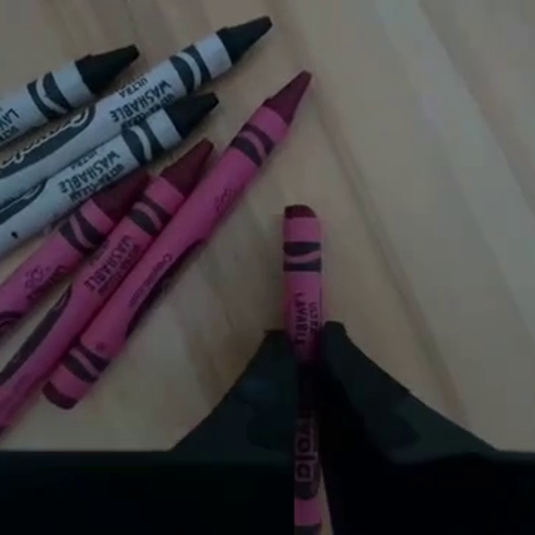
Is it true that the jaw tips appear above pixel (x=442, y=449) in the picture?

yes

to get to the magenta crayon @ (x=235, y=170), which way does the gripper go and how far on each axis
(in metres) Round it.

left 0.01 / up 0.04 / forward 0.01

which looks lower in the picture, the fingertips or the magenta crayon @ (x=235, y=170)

the fingertips

